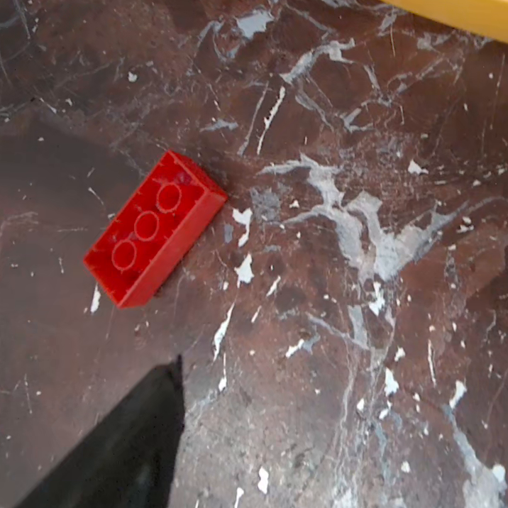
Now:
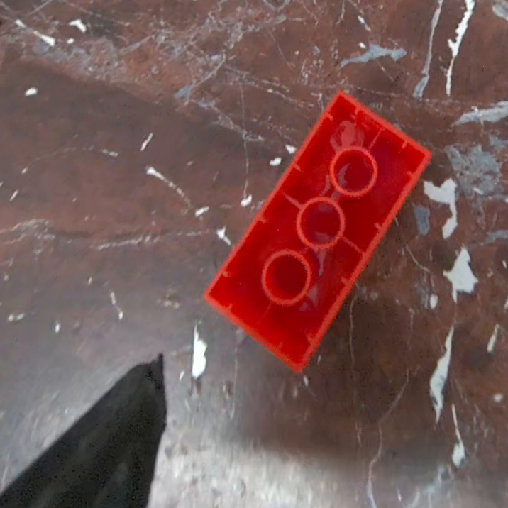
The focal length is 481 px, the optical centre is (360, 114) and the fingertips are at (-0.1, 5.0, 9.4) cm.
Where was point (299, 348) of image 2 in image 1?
[121, 296]
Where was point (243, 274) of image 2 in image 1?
[103, 251]
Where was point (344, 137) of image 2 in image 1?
[167, 177]
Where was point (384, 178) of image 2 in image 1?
[184, 203]
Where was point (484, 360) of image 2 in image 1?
[248, 328]
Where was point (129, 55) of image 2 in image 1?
[90, 120]
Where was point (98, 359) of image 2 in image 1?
[48, 294]
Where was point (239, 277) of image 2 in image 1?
[101, 252]
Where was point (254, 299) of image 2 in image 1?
[106, 265]
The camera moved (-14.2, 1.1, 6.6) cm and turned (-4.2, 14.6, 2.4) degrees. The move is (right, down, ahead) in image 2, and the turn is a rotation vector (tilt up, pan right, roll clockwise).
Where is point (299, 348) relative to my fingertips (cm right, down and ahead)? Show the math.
Same point in image 1: (121, 296)
Lens distortion: small
With the camera's turn undone = (121, 296) rotated by (4.2, -14.6, -2.4) degrees = (-39, 299)
Shift in x = -39 - 299 = -338 px
Pixels from centre = -39 - 360 = -399 px
Depth = (focal length * move right - pixels from centre * move ahead) / shift = (481 * (-14.2) - (-399) * 6.6) / (-338) = (-6830.2 - (-2633.4)) / (-338) = -4196.8 / (-338) = 12.4 cm
Right of the camera: about -1.6 cm
Down from the camera: about 5.6 cm
From the fingertips = (right, down, depth) - fingertips = (-1.6, 5.6, 12.4) - (-0.1, 5.0, 9.4) = (-1.5, 0.6, 3.0) cm
Between the fingers? no
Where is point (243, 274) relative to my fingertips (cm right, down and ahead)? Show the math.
Same point in image 1: (103, 251)
Lens distortion: small
With the camera's turn undone = (103, 251) rotated by (4.2, -14.6, -2.4) degrees = (-69, 251)
Shift in x = -69 - 243 = -312 px
Pixels from centre = -69 - 360 = -429 px
Depth = (focal length * move right - pixels from centre * move ahead) / shift = (481 * (-14.2) - (-429) * 6.6) / (-312) = (-6830.2 - (-2831.4)) / (-312) = -3998.8 / (-312) = 12.8 cm
Right of the camera: about -3.1 cm
Down from the camera: about 4.0 cm
From the fingertips = (right, down, depth) - fingertips = (-3.1, 4.0, 12.8) - (-0.1, 5.0, 9.4) = (-3.0, -1.0, 3.4) cm
Between the fingers? no
